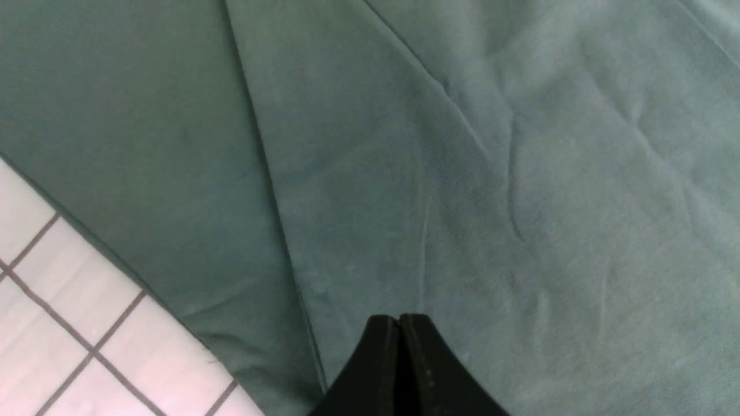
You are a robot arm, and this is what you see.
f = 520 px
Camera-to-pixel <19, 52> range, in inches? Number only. 8.5
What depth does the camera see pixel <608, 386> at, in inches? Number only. 7.0
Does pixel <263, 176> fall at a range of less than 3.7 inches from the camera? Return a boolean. False
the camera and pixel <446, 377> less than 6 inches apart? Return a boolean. True
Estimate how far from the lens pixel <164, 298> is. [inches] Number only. 7.6
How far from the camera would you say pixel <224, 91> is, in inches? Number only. 8.2
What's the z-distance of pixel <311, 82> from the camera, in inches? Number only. 8.1
